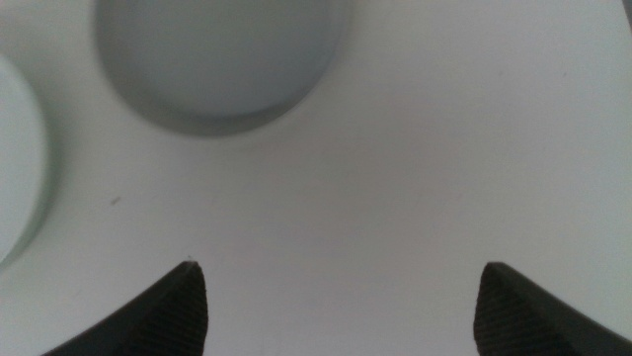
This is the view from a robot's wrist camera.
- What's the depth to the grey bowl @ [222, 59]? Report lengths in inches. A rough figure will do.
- Roughly 13 in.
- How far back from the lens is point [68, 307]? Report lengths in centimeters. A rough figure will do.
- Close to 31 cm.
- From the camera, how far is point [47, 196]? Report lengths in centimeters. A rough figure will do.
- Around 32 cm.
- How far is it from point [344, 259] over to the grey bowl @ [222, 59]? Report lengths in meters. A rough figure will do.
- Approximately 0.17 m.
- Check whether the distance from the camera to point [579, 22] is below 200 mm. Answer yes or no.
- no
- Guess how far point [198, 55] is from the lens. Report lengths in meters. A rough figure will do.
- Roughly 0.33 m from the viewpoint.
